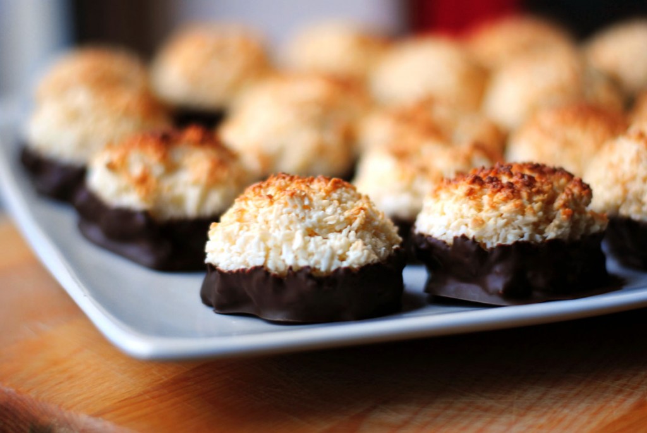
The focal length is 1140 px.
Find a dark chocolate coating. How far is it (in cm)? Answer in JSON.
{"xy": [308, 292], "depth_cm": 27.8}
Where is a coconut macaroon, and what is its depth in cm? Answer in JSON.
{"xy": [304, 253], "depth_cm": 28.0}
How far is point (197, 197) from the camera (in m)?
0.345
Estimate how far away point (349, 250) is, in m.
0.282
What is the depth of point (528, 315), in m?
0.265
